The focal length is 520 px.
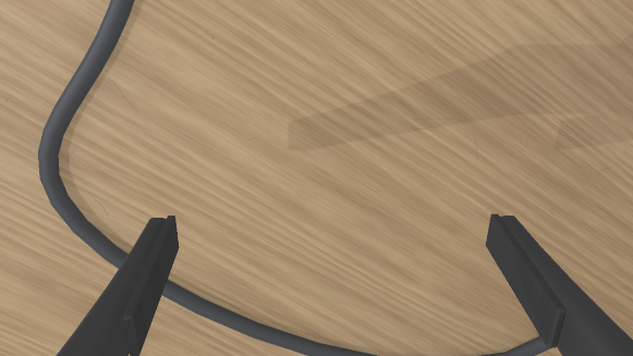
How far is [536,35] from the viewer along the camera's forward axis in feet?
0.541

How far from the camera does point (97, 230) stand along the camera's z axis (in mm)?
181

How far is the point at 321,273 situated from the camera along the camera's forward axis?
7.71 inches

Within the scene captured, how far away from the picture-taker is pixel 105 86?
0.165m

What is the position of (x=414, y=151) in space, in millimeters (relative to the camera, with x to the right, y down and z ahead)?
(34, -9, 178)

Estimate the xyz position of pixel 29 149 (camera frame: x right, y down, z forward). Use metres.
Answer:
(-0.094, -0.009, 0.171)

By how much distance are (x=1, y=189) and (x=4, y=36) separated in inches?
2.04

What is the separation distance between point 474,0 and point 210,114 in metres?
0.091

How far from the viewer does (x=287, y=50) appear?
163 mm

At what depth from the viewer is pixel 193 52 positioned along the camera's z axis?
0.162m

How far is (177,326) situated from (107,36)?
11.1 centimetres

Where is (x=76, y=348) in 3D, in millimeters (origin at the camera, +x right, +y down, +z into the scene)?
(-40, 28, 86)

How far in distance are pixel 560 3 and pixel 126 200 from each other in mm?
156

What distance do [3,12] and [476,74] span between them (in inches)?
5.75

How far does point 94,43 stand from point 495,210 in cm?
14.5

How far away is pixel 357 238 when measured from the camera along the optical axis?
0.191 metres

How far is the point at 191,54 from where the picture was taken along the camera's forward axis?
0.532 ft

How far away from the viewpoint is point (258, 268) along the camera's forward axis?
0.635ft
